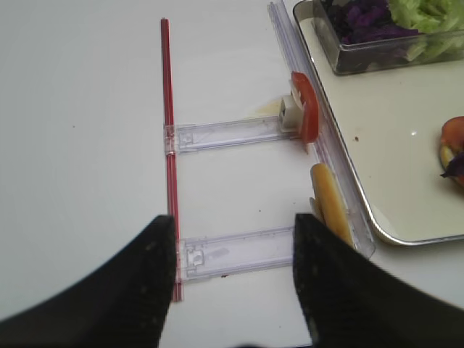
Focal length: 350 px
For alignment with the tomato slice located at <309, 126>, is a left correction of the hand required? -> No
Project the fingertip-to-tomato slice located at <309, 126> vector onto the approach axis: how long is it? Give it in inches. -> 9.6 inches
